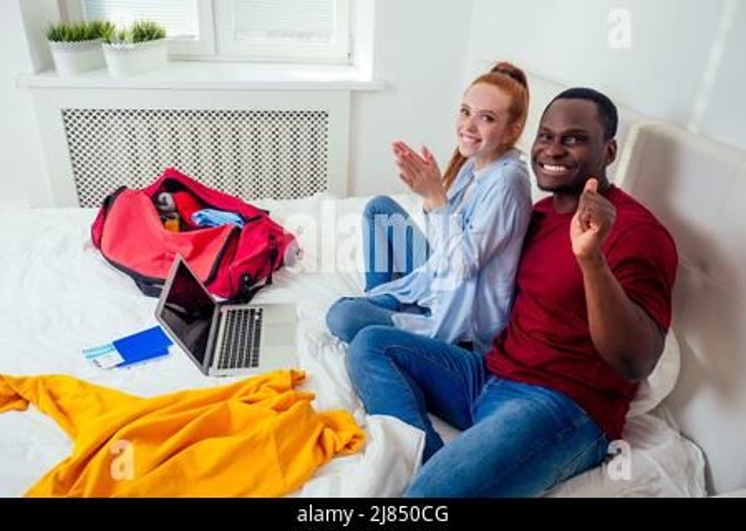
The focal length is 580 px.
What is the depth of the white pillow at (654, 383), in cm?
110.3
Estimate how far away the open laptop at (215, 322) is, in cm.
136.0
